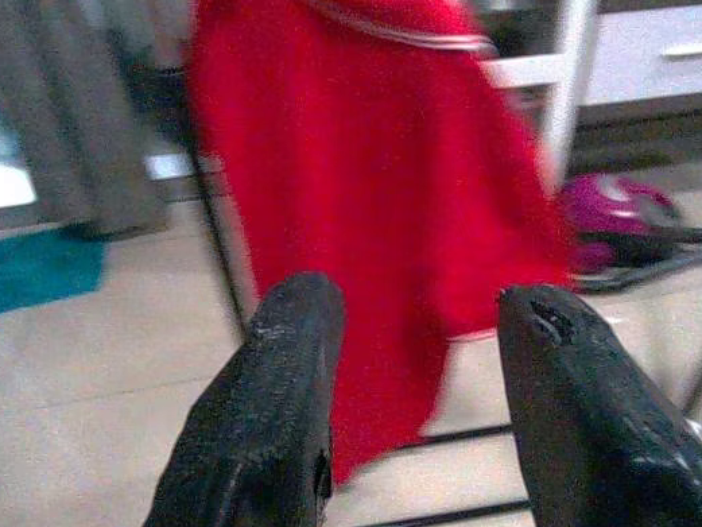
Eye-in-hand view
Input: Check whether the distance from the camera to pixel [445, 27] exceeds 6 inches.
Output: Yes.
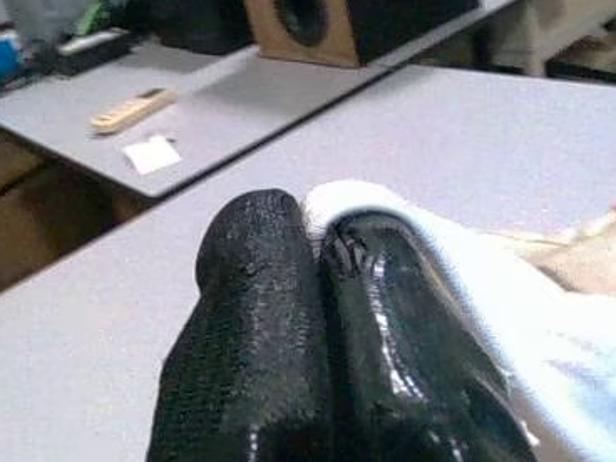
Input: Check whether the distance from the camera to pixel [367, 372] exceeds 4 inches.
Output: No.
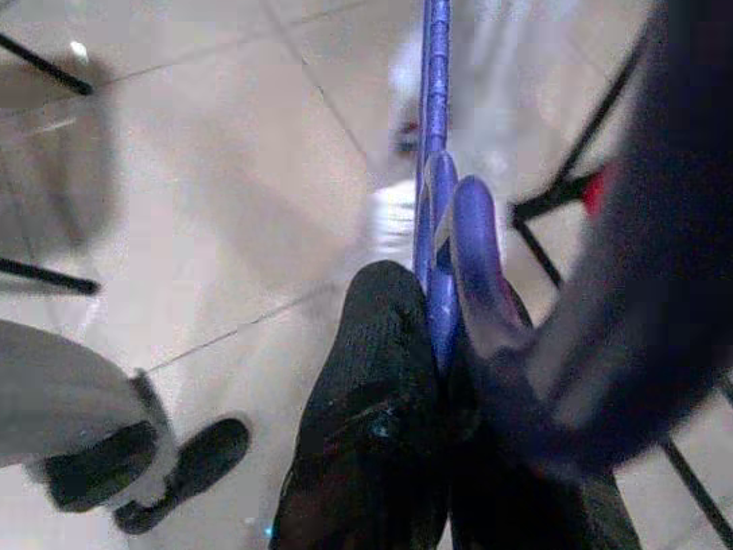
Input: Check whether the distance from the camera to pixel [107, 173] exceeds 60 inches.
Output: No.
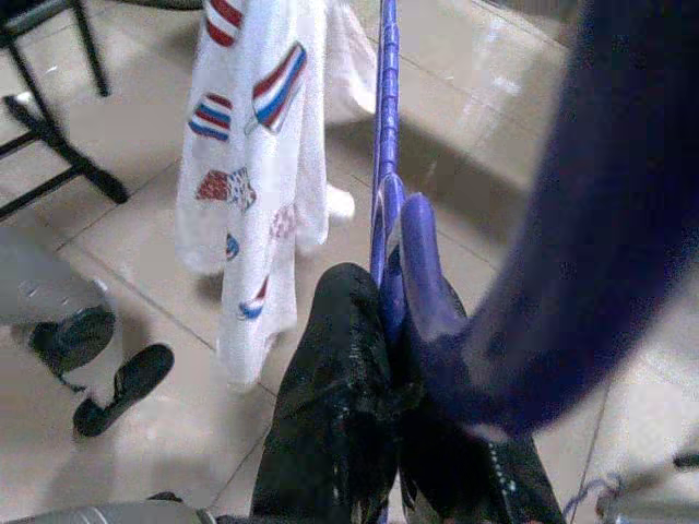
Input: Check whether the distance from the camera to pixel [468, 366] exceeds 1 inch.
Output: Yes.
